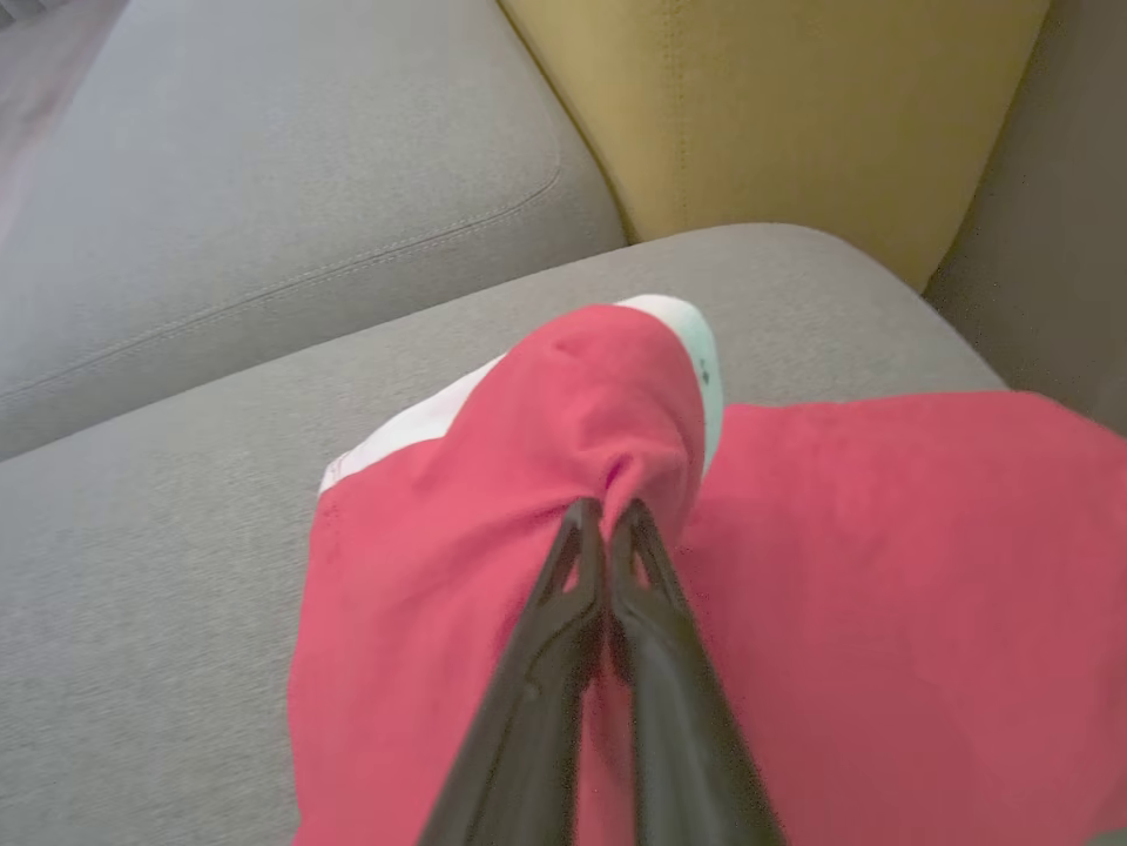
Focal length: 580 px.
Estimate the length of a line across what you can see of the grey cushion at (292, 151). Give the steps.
Real size ~ 50.0 cm
Opposite edges: (5, 250), (535, 68)
Size in pixels = sqrt((535 - 5)**2 + (250 - 68)**2) = 560 px
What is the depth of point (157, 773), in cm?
19.7
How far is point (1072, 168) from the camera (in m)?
0.433
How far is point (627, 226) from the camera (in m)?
0.495
